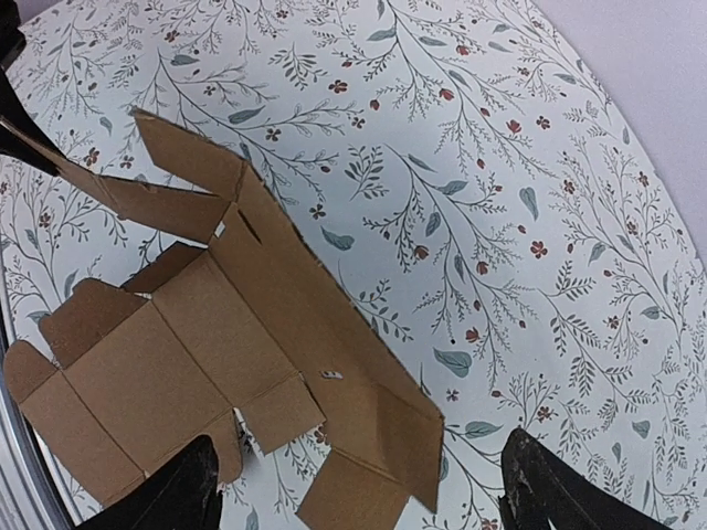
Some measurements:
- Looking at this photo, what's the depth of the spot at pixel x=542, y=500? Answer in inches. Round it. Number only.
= 3
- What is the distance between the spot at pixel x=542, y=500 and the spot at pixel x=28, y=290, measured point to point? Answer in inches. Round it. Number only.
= 16
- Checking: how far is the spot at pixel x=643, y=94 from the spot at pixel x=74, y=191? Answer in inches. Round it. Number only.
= 24
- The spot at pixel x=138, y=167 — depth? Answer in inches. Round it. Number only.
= 12
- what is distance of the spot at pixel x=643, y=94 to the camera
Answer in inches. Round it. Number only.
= 13
